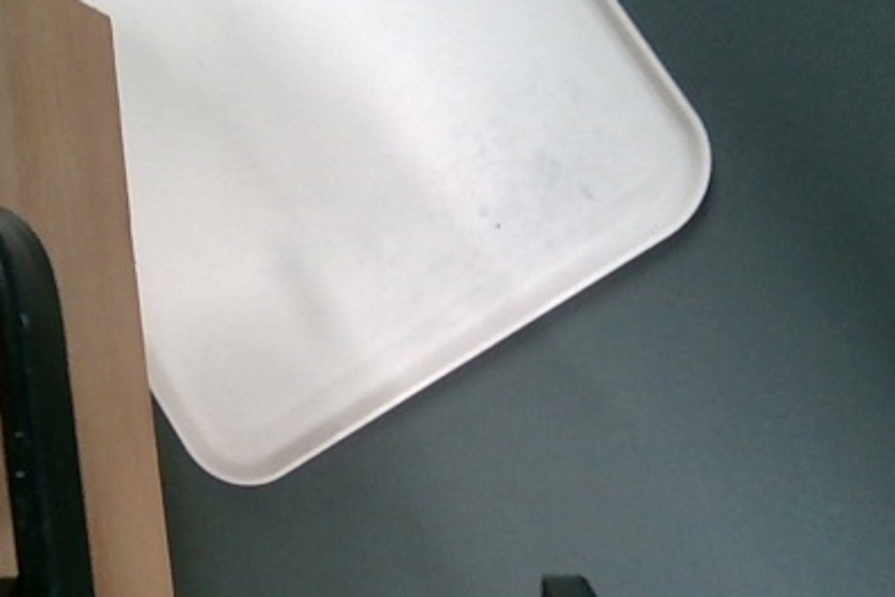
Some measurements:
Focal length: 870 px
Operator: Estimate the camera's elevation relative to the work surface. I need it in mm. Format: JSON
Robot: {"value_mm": 389}
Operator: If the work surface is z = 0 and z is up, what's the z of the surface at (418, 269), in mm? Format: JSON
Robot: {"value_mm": 0}
